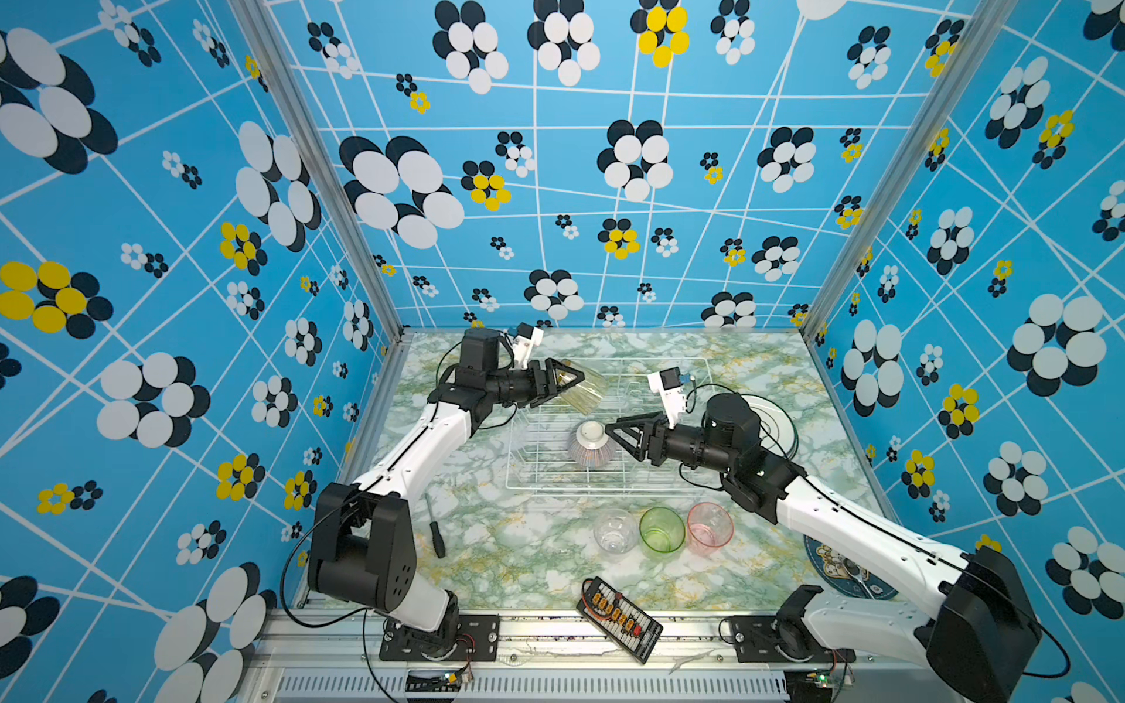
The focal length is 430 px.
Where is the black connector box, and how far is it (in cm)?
(630, 629), 74.6 cm
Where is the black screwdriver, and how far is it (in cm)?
(436, 536), 85.6 cm
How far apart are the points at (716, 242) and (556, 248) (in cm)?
39.3
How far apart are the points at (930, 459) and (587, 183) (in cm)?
89.4
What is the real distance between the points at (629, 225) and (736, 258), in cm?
29.4
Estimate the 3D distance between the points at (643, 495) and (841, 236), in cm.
76.5
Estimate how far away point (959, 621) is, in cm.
39.1
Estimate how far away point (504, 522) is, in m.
0.89
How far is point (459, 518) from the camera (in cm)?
89.4
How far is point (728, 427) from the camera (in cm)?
57.1
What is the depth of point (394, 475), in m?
0.48
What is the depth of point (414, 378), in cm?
112.7
